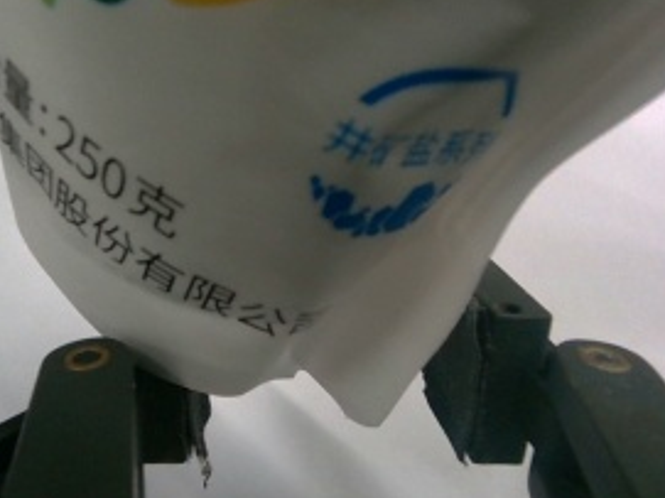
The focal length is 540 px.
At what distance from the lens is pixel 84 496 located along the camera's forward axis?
0.048m

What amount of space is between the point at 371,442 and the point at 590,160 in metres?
0.164

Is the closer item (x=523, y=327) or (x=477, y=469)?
(x=523, y=327)

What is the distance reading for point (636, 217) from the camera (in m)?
0.215

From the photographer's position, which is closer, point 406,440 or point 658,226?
point 406,440

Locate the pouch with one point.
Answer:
(273, 128)

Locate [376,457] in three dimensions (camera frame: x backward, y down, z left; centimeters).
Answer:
(-13.5, 5.2, -1.0)

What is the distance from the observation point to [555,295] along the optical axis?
18.2 centimetres

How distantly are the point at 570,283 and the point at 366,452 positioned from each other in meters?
0.094

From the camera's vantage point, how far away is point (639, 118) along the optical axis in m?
0.266

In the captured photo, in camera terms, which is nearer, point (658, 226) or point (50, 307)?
point (50, 307)

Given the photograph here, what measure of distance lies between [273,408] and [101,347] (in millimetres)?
79

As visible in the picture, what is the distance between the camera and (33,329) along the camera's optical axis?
0.143m

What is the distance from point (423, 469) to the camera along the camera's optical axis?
5.32 inches

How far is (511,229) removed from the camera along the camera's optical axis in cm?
20.1

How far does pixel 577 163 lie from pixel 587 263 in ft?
0.196

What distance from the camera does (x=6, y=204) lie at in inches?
6.87

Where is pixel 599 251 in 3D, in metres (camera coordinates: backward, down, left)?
(-0.199, 0.001, -0.092)
